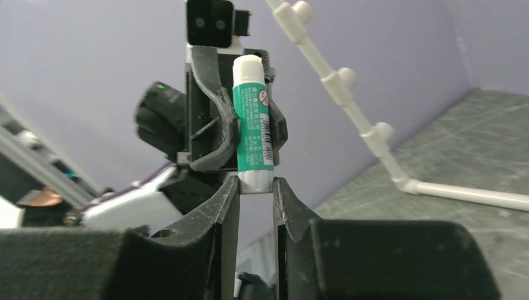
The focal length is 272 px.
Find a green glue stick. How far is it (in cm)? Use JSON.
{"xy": [253, 121], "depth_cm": 14.2}
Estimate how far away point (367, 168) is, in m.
0.777
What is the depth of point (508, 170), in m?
0.509
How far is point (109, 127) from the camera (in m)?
0.709
